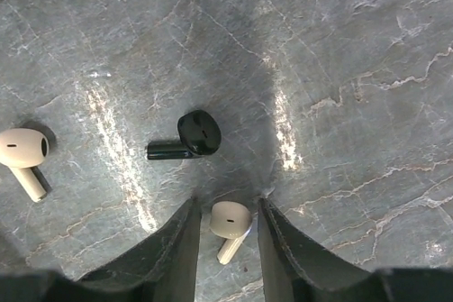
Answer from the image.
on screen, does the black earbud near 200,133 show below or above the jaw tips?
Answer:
The black earbud near 200,133 appears above the jaw tips in the image.
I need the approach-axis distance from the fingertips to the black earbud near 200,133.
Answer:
10 mm along the approach axis.
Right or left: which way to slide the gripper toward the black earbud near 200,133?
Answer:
Left, judging by the image.
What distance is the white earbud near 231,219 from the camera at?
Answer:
Roughly 148 mm from the viewpoint.
